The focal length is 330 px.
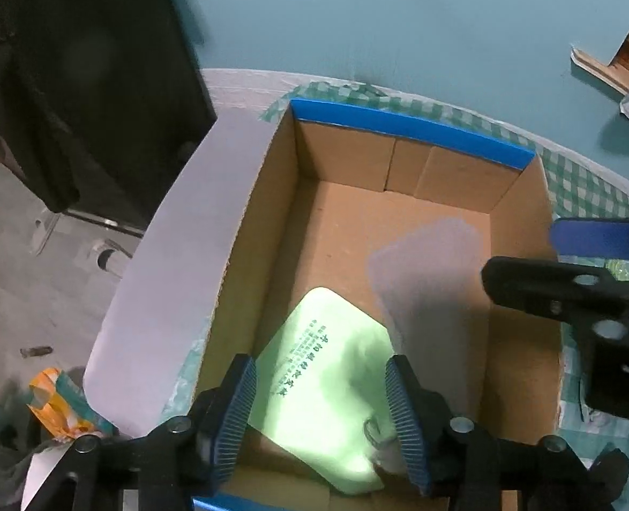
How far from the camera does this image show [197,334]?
28.5cm

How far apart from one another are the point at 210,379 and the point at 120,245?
3.762 ft

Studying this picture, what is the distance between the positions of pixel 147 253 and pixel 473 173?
1.105 feet

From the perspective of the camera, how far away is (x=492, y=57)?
23.36 inches

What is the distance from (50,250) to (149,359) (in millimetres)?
1346

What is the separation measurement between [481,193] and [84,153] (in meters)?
0.754

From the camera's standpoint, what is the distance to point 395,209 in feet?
1.090

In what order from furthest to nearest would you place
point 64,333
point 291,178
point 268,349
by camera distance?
point 64,333 → point 291,178 → point 268,349

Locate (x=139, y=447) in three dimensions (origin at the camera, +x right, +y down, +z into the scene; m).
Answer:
(-0.049, 0.052, 0.069)

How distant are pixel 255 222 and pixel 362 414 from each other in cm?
17.8

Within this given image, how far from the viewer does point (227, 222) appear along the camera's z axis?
0.332 metres

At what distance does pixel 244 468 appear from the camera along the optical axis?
22.3 cm

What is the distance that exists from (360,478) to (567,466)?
0.677 ft

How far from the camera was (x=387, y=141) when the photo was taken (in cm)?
27.3

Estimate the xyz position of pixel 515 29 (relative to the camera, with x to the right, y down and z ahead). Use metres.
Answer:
(0.440, -0.515, 0.498)

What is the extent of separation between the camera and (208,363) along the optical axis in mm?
180

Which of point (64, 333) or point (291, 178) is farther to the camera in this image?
point (64, 333)

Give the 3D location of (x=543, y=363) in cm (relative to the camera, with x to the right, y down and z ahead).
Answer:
(15.8, 7.2, 17.7)

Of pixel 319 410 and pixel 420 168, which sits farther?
pixel 420 168

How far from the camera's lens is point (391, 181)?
0.325m

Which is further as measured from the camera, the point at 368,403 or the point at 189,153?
the point at 189,153

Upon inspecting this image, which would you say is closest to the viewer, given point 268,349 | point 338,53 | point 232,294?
point 232,294

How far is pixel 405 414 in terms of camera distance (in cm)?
9.0
